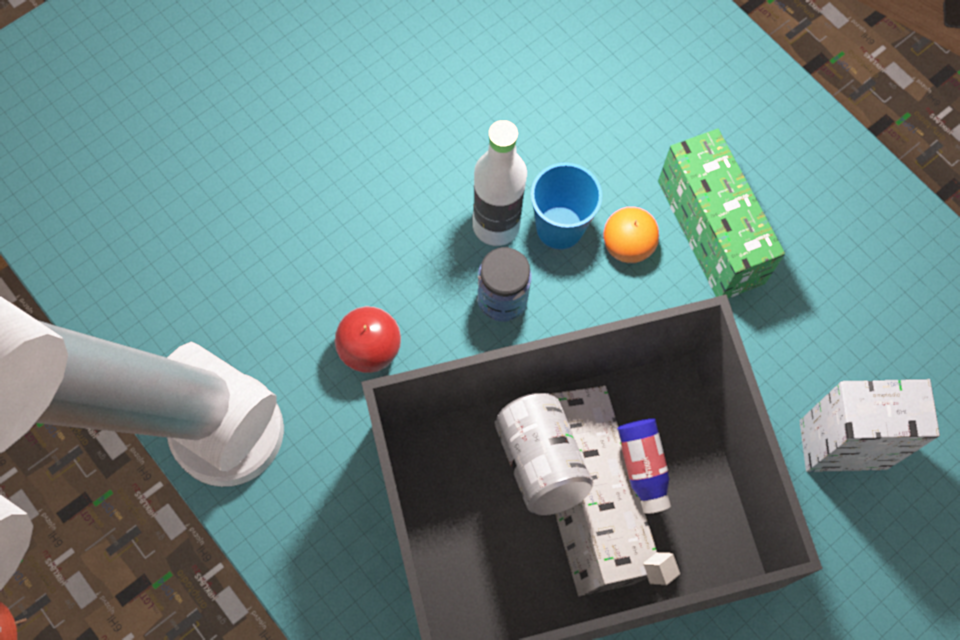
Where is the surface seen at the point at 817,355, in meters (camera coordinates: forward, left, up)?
(1.403, -0.408, -0.043)

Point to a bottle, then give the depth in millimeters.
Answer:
(645, 464), 1242 millimeters

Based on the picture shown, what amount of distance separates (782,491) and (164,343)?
0.734 metres

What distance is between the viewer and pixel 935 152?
8.326 feet

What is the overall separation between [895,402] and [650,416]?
0.281 meters

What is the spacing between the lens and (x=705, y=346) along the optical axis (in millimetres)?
1332

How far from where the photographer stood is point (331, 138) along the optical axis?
1492 millimetres

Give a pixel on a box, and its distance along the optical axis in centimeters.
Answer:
[868,425], 120.8 centimeters

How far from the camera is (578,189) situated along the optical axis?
4.635 feet

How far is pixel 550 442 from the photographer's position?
1.201 meters

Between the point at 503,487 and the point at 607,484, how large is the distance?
0.134 meters

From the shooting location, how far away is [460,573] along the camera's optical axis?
1.304 metres

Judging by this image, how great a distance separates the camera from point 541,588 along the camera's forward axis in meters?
1.300

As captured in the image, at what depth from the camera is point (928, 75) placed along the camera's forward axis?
260.4cm

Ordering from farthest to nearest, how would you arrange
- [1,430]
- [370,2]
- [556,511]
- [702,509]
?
[370,2] > [702,509] > [556,511] > [1,430]

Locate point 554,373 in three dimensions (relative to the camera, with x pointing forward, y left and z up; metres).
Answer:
(1.326, -0.085, -0.061)

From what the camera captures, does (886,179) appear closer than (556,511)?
No

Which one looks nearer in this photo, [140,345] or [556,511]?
[556,511]

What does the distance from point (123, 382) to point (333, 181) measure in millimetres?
583
